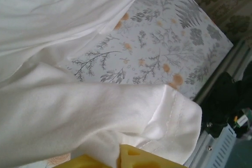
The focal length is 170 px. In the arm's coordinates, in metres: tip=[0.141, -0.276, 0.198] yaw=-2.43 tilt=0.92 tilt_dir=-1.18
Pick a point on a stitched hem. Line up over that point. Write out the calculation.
Stitched hem: pixel (171, 111)
Going straight down, the gripper lands at: (69, 159)
Gap right in the picture ≈ 0.045 m
Gap up in the picture ≈ 0.028 m
Picture right, in the arm's axes = (cos(yaw), sin(yaw)) = (cos(-2.43), sin(-2.43)) = (-0.757, -0.653)
Picture up, in the arm's axes = (-sin(yaw), cos(yaw)) = (0.653, -0.757)
Move = gap right × picture right + gap up × picture up = 0.045 × (-0.757, -0.653) + 0.028 × (0.653, -0.757) = (-0.016, -0.051) m
Goal = tip + move = (0.141, -0.276) + (-0.016, -0.051) = (0.125, -0.327) m
Length of the move = √((-0.016)² + (-0.051)²) = 0.053 m
Already lined up (within 0.02 m)? 0.053 ≥ 0.02, so no
